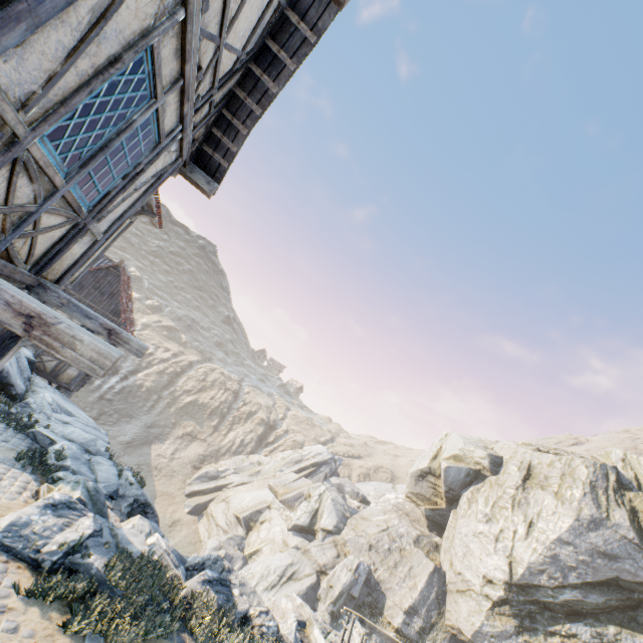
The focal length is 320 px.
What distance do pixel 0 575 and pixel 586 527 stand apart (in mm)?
27285

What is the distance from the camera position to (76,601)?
5.41 meters

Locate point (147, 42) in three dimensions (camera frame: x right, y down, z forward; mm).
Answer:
(-1521, -2432, 2805)

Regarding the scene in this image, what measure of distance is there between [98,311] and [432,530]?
98.5ft

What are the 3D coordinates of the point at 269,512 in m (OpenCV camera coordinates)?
(-4.88, 18.06, 30.34)

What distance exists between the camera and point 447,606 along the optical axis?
71.6 ft

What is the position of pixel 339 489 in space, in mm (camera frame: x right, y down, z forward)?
(1856, 17764, 33938)

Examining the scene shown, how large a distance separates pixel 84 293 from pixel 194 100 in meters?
14.0

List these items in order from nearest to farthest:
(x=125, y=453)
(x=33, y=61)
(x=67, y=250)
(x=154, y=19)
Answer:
(x=33, y=61), (x=154, y=19), (x=67, y=250), (x=125, y=453)

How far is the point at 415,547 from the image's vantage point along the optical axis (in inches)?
1028

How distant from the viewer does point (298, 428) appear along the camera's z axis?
5800 centimetres

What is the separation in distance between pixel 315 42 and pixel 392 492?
37069 millimetres

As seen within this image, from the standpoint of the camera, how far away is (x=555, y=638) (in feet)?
58.6

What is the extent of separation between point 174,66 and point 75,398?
131 ft

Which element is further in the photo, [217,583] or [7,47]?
[217,583]

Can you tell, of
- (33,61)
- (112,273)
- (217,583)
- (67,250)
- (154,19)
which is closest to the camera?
(33,61)

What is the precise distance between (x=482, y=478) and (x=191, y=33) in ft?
109

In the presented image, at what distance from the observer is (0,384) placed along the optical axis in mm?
9945

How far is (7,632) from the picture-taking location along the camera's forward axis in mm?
4379

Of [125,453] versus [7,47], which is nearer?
[7,47]

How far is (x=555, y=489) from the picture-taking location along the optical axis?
22.5m

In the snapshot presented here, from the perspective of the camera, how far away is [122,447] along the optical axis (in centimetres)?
3259

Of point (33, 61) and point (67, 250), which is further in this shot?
point (67, 250)
